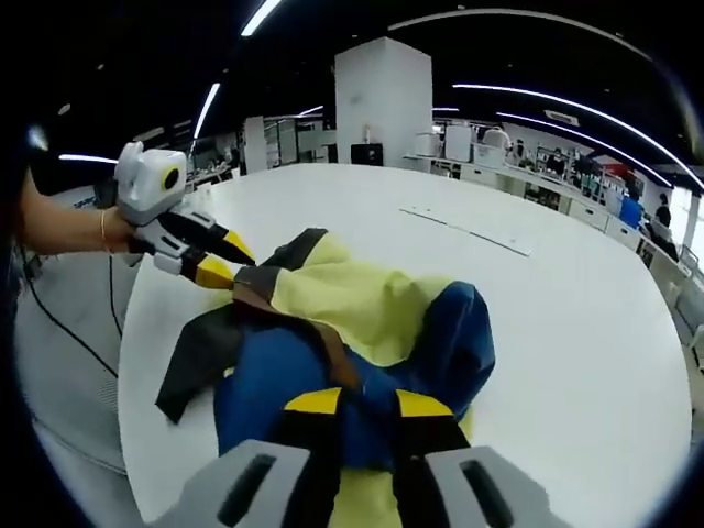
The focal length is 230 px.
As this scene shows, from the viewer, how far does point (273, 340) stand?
14.4 centimetres

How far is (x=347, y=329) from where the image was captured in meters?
0.180

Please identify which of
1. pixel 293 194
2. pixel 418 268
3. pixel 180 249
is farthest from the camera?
pixel 293 194

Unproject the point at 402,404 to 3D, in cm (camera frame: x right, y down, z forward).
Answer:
(1.8, 5.5, 9.4)

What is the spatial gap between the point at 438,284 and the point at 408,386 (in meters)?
0.069

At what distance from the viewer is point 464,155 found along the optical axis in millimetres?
1948

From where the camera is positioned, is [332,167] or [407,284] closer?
[407,284]

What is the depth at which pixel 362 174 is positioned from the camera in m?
0.903

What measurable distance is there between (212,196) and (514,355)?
121.3 centimetres

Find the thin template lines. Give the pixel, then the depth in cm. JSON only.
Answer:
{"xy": [498, 243], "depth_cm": 34.2}

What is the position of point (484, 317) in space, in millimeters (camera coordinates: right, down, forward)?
(76, 22, 130)

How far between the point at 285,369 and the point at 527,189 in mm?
4764

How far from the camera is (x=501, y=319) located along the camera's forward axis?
0.205 metres

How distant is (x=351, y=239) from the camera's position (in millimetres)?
364

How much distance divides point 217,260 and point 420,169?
3.088 meters

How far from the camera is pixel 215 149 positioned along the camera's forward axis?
14.126 feet

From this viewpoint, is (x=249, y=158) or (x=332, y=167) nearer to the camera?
(x=332, y=167)

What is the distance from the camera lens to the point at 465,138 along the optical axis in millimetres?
1831
